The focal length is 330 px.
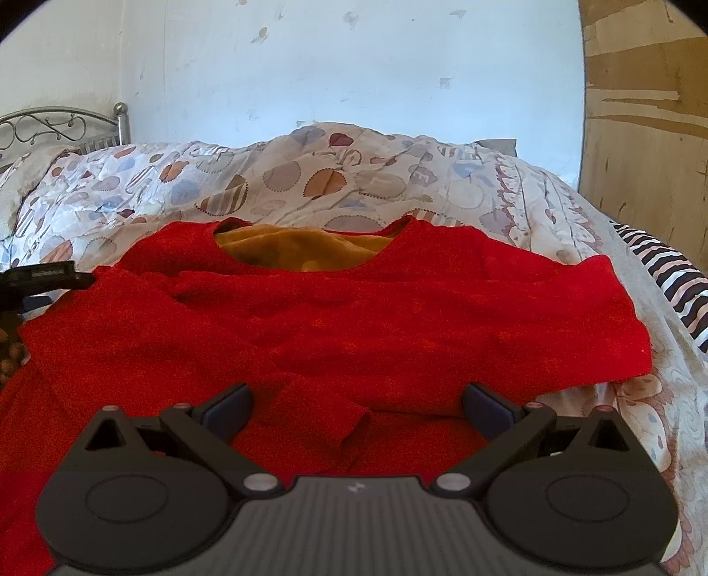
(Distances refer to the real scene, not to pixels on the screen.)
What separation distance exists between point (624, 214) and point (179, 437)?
1224mm

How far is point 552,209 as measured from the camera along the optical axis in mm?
382

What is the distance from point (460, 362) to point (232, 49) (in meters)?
1.67

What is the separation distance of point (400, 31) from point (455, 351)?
1.40 metres

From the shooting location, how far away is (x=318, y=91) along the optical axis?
1.17 m

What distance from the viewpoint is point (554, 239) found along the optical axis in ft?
1.04

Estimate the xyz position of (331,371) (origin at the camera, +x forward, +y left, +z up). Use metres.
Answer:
(0.163, 0.013, -0.032)

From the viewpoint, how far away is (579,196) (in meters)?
0.46

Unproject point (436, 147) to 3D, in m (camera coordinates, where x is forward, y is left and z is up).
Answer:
(0.559, -0.151, 0.303)

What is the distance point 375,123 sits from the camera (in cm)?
120.4

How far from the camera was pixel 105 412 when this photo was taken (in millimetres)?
69

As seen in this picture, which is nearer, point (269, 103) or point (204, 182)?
point (204, 182)

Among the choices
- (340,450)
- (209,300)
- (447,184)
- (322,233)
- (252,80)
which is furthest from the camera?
(252,80)

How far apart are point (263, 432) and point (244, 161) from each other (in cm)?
49.6

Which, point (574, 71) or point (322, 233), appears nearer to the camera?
point (322, 233)

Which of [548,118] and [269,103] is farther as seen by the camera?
[269,103]

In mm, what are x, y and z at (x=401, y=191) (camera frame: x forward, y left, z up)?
(420, -59, 156)

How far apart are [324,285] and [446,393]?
119 millimetres

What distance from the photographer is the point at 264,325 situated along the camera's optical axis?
19.3 cm

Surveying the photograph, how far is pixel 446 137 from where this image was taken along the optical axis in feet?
3.85

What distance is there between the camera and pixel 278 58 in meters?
1.10

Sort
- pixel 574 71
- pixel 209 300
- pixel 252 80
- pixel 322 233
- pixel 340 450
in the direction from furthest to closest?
pixel 252 80 > pixel 574 71 > pixel 322 233 > pixel 209 300 > pixel 340 450

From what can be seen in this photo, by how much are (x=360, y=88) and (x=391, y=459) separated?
4.580 ft
